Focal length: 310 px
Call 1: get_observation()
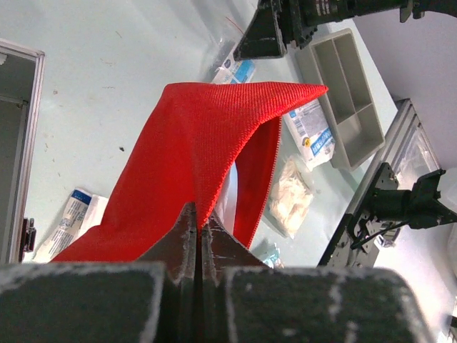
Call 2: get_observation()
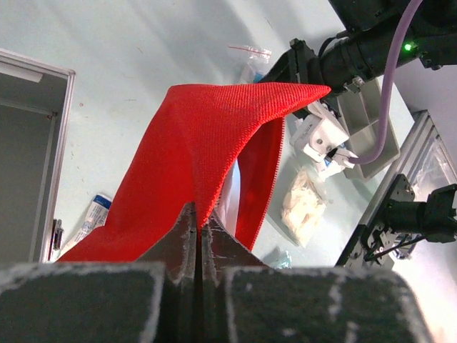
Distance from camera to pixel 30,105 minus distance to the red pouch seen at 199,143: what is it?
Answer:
~164 mm
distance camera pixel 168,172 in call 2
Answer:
~150 mm
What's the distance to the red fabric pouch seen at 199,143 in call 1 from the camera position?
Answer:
~132 mm
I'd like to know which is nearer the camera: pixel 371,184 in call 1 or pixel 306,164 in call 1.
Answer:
pixel 306,164 in call 1
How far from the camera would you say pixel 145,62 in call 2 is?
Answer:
~383 mm
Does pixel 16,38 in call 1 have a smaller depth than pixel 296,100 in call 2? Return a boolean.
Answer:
false
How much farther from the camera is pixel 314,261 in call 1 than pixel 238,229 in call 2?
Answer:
343 mm
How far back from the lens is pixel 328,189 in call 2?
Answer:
~560 mm
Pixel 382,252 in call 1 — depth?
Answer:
~664 mm
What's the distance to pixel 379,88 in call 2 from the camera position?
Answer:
~619 mm
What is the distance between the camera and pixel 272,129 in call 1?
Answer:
~185 mm
